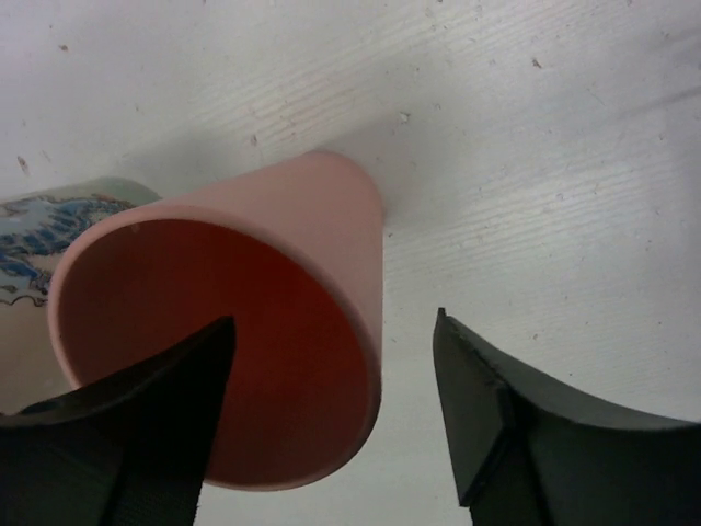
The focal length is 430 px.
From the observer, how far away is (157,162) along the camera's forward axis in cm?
22.1

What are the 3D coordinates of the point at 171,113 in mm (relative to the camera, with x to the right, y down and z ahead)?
(-92, -75, 209)

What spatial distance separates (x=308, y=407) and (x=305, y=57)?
0.149m

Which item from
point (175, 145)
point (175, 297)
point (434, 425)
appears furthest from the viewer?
point (434, 425)

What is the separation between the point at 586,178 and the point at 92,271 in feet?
0.657

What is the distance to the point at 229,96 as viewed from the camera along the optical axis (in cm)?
20.2

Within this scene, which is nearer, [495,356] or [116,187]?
[495,356]

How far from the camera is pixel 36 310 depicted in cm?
13.6

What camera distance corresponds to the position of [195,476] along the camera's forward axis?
0.110 m

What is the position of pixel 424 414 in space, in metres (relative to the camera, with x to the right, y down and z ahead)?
(0.042, 0.093, 0.266)

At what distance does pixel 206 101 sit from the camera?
0.205 m

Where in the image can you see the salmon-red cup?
(287, 237)

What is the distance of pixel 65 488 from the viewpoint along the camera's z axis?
64mm

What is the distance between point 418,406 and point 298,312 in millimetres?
121

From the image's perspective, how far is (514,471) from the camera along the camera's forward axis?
0.277ft

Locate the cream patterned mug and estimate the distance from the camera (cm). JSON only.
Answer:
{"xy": [42, 210], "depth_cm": 16.4}

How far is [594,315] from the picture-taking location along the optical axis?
22.4 centimetres

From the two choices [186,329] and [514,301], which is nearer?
[186,329]

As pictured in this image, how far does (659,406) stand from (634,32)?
197 millimetres
